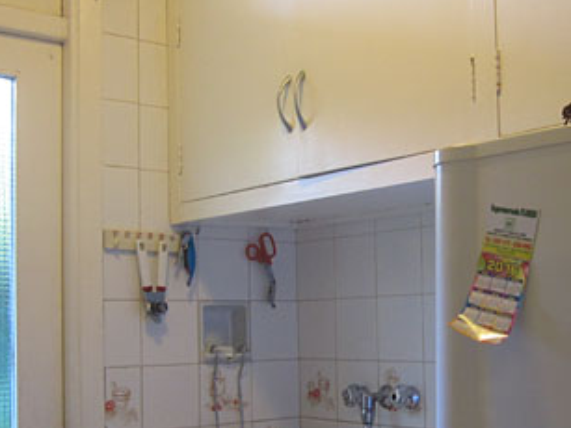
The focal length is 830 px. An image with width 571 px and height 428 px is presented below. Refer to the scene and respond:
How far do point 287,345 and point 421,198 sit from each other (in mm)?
756

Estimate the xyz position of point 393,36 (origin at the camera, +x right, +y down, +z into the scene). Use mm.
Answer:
(201, -325, 1563)

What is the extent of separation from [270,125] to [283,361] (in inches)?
30.0

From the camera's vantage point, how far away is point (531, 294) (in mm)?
820

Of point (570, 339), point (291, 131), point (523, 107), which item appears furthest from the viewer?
point (291, 131)

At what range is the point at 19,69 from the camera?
2.05m

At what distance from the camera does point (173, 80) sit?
221cm

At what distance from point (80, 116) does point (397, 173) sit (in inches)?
34.8

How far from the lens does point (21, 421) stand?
1.94m

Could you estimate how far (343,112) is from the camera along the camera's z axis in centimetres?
166

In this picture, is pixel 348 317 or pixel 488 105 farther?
pixel 348 317

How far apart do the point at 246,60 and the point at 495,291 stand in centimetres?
122

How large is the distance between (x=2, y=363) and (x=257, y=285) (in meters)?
0.69

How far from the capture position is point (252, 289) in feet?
7.53

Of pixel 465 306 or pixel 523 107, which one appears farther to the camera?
pixel 523 107

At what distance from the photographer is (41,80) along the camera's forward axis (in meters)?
2.07

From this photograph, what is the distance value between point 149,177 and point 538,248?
1467 millimetres

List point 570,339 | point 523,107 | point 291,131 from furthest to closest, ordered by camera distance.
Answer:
point 291,131, point 523,107, point 570,339

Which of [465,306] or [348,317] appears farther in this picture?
[348,317]

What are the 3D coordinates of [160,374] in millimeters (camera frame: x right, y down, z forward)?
(-312, 405, 2100)

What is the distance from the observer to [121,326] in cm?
205

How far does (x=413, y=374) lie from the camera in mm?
1971

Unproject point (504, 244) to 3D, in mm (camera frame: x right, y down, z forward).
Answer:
(227, 31, 848)
